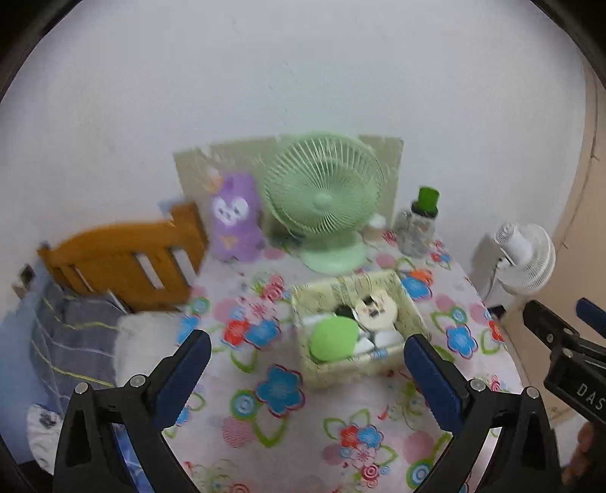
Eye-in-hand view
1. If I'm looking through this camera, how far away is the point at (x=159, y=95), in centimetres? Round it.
That's 36 centimetres.
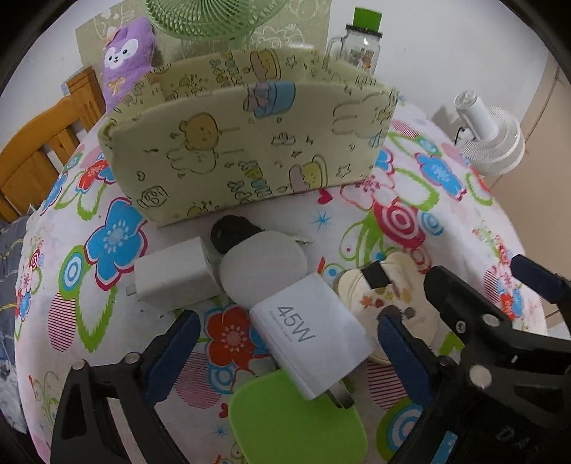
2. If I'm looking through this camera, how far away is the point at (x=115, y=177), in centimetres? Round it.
That's 10 centimetres.
